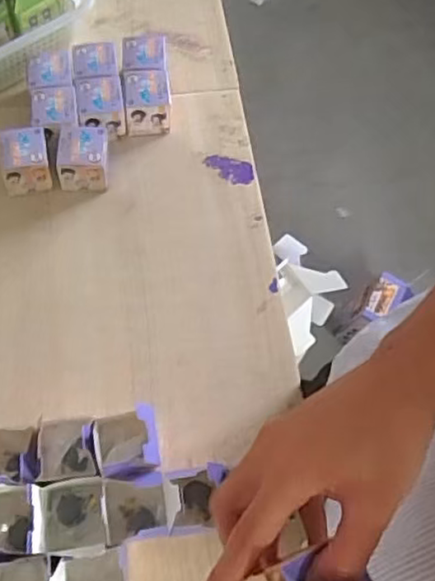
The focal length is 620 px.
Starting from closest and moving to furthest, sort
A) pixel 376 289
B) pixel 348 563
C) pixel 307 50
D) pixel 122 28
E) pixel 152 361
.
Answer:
pixel 348 563 → pixel 152 361 → pixel 122 28 → pixel 376 289 → pixel 307 50

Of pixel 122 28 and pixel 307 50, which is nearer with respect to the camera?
pixel 122 28

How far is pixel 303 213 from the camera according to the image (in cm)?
170.2

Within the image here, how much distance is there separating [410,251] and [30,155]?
4.174ft

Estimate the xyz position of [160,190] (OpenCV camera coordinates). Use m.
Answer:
(-0.077, -0.132, 0.803)

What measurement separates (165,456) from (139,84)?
0.469 metres

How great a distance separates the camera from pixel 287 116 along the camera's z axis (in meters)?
1.803

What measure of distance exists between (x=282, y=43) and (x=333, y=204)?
23.35 inches

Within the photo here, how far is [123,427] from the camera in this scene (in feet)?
2.107

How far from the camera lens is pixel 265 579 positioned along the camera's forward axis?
31.3 centimetres

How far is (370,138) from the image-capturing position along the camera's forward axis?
183.9cm

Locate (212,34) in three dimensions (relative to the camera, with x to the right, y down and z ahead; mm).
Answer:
(-8, -392, 933)

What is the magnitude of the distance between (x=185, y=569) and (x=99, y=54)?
63.9 centimetres

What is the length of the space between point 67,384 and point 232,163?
1.199ft

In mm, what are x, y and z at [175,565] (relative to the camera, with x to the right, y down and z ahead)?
(-44, 276, 631)

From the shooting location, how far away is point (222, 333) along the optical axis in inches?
29.03

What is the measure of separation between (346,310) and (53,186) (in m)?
0.956

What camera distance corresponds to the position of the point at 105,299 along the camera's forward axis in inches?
29.30

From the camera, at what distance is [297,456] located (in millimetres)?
327

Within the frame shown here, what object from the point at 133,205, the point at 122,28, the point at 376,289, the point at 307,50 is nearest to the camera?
the point at 133,205

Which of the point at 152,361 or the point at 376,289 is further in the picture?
the point at 376,289

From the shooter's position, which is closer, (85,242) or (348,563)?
(348,563)

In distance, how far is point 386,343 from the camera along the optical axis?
0.359 meters
